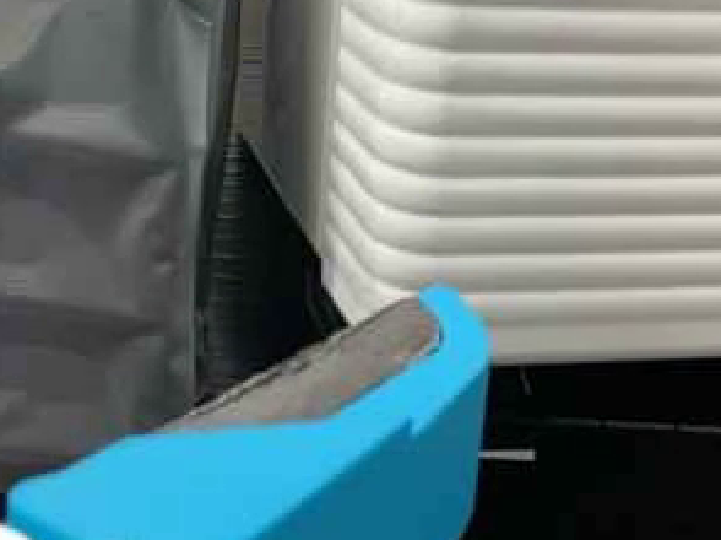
Question: How much is the distance from the spot at pixel (209,47) to the spot at pixel (111,119) (cm)? Roughly is fine.
Answer: 2 cm.

Question: Tell me how far into the scene the spot at pixel (114,138) sits, measured from the camera. [cm] Roughly is fine.
Answer: 20 cm.

Question: I'm wondering how far the spot at pixel (312,69) is from the spot at pixel (427,251). [cm] Roughly is fine.
Answer: 6 cm.

Question: Let me know the depth of the spot at pixel (332,244). [cm] Roughly is fine.
Answer: 22 cm.

